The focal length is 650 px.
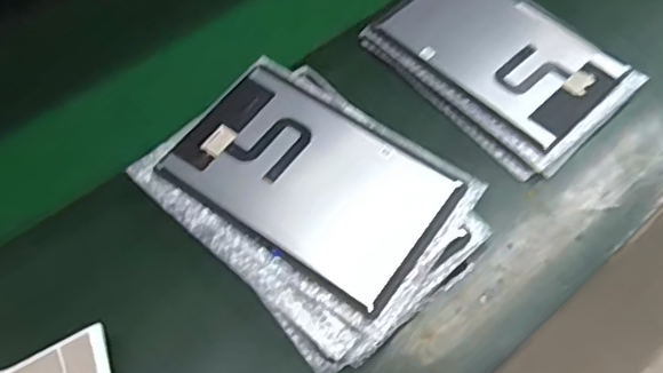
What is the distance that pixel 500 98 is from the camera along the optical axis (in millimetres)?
707

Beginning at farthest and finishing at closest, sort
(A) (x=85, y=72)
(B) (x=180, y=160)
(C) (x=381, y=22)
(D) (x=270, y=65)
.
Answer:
(A) (x=85, y=72) > (C) (x=381, y=22) > (D) (x=270, y=65) > (B) (x=180, y=160)

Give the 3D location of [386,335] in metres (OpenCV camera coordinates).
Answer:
(0.049, 0.131, 0.569)

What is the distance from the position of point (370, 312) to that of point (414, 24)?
36.2 cm

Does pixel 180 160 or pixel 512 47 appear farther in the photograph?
pixel 512 47

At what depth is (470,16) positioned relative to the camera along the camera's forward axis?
2.461 ft

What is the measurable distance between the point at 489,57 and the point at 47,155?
0.498 m

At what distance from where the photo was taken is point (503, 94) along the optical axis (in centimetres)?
70.9

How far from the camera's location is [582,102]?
0.695m

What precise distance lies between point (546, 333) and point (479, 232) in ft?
2.785

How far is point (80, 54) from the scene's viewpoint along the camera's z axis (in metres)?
0.905

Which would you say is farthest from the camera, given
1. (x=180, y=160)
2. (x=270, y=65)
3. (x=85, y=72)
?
(x=85, y=72)

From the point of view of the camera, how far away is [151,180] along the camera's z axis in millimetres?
608

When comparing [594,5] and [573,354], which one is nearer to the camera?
[594,5]

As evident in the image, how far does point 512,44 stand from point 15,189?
0.571 meters

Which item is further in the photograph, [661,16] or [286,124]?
[661,16]

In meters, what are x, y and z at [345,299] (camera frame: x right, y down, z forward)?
(0.012, 0.096, 0.552)

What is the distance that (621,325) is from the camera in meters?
1.371

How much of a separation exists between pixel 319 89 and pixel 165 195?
191 mm

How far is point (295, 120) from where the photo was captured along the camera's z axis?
2.089 feet

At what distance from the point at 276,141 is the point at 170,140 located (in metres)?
0.103

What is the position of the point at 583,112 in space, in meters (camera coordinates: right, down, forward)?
(0.268, -0.078, 0.690)

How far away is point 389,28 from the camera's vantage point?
2.464 ft
